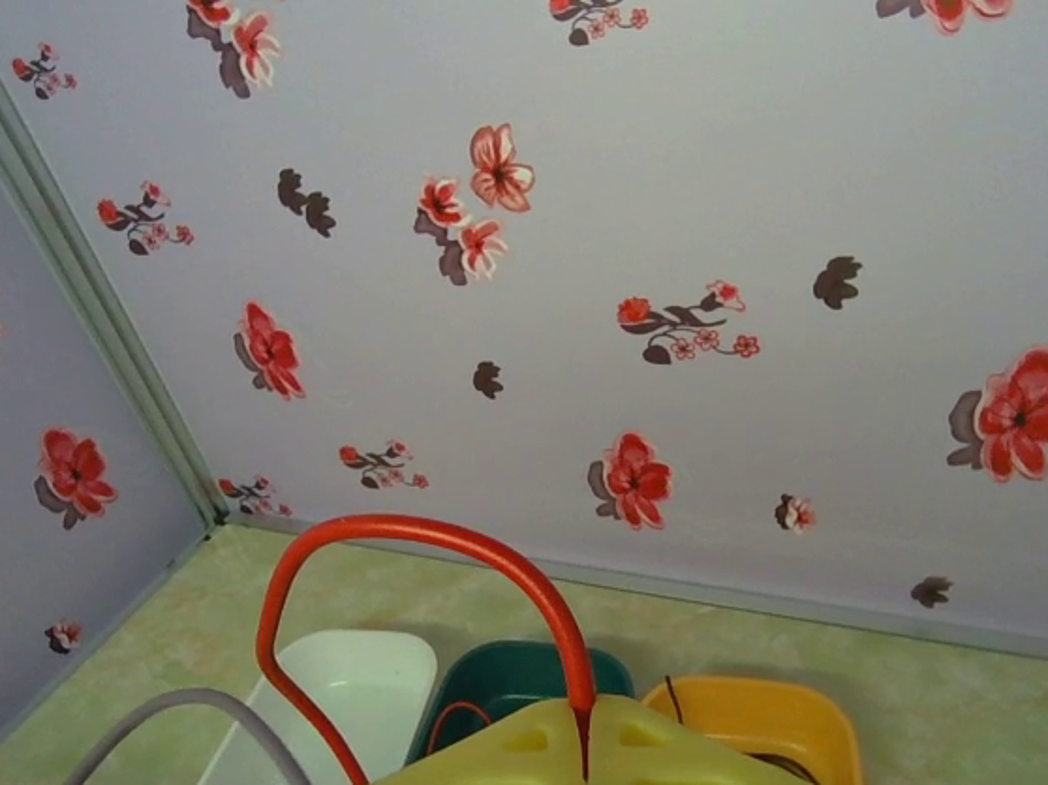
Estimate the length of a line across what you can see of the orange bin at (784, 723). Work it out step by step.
Actual size ≈ 14.2 cm
Opposite edges: (679, 678), (859, 757)
Size in pixels = √((859 − 679)² + (757 − 678)²) = 197 px
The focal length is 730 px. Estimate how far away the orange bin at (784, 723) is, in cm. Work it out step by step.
Distance = focal length × actual size / size in pixels = 730 × 14.2 / 197 = 52.6 cm
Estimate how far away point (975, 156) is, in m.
0.467
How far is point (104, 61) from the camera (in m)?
0.654
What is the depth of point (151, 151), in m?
0.694
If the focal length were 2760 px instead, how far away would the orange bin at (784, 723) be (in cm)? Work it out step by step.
Distance = focal length × actual size / size in pixels = 2760 × 14.2 / 197 = 198.9 cm
